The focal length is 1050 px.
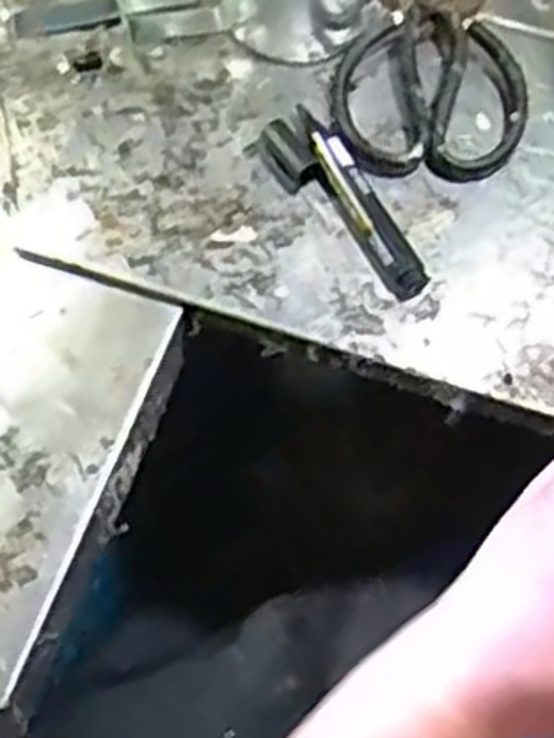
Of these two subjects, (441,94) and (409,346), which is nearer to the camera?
(409,346)

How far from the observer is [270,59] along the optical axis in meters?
0.630

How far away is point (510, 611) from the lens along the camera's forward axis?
28.5 centimetres

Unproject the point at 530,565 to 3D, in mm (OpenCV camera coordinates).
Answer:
(71, 55, 290)

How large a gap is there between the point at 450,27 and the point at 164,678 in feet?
1.378

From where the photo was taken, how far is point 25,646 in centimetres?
47.0

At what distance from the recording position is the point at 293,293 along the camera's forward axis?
0.552 meters

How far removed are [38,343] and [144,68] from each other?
0.606 ft

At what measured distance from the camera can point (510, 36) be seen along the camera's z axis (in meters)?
0.630

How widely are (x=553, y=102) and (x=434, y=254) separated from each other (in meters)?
0.129

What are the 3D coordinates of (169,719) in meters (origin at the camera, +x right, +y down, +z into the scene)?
(-0.067, 0.219, 0.638)

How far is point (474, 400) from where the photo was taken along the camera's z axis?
53.4 centimetres

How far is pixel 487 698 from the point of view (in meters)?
0.276

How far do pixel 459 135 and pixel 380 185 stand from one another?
0.061 meters

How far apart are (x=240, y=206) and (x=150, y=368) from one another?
10.6cm

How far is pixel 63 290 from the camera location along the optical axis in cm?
55.7

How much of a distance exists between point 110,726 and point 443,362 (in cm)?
31.2

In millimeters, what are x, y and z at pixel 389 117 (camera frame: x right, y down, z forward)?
(62, -136, 602)

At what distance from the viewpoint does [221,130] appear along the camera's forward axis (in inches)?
23.78

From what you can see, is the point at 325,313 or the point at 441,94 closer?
the point at 325,313
